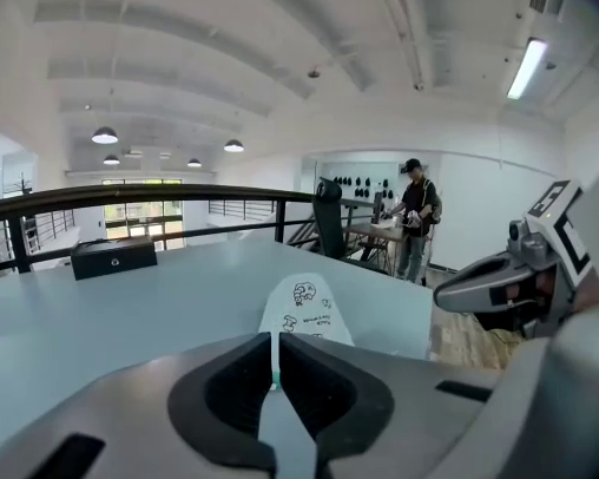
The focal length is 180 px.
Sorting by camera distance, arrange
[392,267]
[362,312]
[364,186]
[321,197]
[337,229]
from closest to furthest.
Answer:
[362,312], [321,197], [337,229], [392,267], [364,186]

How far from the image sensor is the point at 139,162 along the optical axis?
441.1 centimetres

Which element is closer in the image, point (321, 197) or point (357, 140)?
point (321, 197)

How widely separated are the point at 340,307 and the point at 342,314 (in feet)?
0.090

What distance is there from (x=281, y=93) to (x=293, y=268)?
5394mm

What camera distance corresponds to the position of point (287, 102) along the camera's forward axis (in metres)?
4.500

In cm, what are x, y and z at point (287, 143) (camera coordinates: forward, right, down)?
(499.7, -31.8, -288.9)

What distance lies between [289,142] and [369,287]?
5.423 metres

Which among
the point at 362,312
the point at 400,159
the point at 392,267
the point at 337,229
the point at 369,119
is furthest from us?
the point at 400,159

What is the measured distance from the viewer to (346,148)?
166.79 inches

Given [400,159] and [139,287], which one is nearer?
[139,287]

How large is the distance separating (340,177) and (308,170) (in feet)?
3.311

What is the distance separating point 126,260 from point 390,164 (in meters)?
5.653

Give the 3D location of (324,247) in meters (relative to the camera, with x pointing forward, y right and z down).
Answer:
(1.292, 0.184, 0.055)

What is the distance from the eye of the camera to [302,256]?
0.708 m

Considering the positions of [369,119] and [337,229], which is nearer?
[337,229]

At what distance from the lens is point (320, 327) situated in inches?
10.00

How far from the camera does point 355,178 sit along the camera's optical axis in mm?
5222

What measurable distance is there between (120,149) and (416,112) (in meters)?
8.271

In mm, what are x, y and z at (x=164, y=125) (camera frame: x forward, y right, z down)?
(3937, -3924, -3522)

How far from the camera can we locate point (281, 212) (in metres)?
1.289

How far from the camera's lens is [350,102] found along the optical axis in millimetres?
3866

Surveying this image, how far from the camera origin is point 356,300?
411 mm
